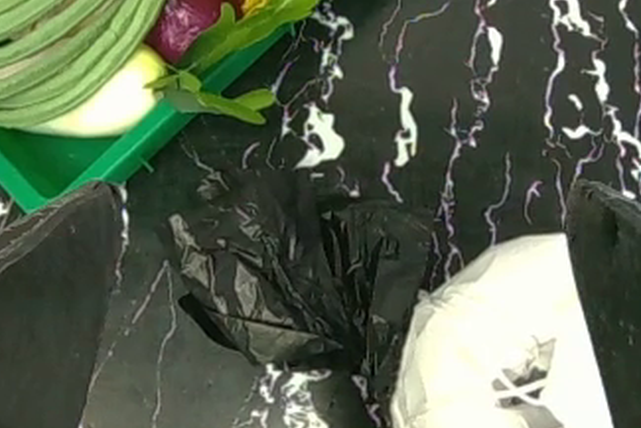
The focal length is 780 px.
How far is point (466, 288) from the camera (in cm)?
36.8
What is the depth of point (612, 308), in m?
0.126
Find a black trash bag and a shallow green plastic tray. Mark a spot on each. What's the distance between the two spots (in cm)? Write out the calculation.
Black trash bag: at (304, 281), depth: about 42.8 cm
Shallow green plastic tray: at (34, 174), depth: about 44.6 cm
Difference in the image plane: about 16.8 cm
Depth difference = 44.6 - 42.8 = 1.8 cm
Distance = sqrt(difference in the image plane^2 + depth difference^2) = sqrt(16.8^2 + 1.8^2) = 16.9 cm
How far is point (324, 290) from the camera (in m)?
0.435
